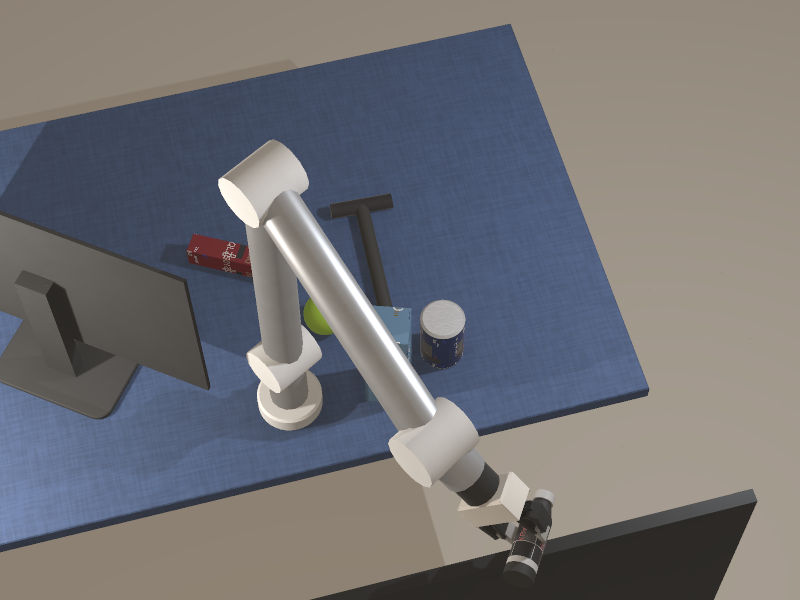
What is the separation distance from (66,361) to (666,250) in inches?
68.94

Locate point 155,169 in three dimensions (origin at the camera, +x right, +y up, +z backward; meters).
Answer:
(-0.441, 0.235, -3.008)

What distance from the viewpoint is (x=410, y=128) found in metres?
3.051

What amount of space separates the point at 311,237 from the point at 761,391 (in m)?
1.915

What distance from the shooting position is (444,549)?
3.626 metres

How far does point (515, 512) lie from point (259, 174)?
56.0cm

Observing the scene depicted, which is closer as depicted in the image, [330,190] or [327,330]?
[327,330]

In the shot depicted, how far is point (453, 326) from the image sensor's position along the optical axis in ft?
8.902

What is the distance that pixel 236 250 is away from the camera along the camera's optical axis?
2.871 m

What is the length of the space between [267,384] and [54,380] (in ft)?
1.293

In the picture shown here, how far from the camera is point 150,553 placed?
11.897 feet

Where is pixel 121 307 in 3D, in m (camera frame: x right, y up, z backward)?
(-0.424, -0.011, -2.541)

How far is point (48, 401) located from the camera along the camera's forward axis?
2.770m

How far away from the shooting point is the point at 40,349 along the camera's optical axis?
2.811 m

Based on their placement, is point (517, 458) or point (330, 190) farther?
point (517, 458)

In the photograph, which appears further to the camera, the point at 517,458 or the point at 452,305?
the point at 517,458

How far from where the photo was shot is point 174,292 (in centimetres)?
242.1
